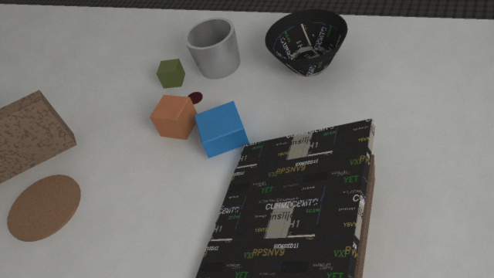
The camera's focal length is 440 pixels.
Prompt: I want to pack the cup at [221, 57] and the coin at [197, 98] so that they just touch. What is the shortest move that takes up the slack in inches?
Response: 1 in

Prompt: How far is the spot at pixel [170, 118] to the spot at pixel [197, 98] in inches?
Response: 3 in

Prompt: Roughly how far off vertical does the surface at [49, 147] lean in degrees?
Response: 0 deg

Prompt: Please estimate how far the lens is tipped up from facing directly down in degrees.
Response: 43 deg

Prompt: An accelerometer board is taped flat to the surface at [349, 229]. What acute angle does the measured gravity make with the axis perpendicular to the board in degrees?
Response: 21 deg

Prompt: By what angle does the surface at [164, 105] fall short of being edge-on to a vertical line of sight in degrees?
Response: 90 deg

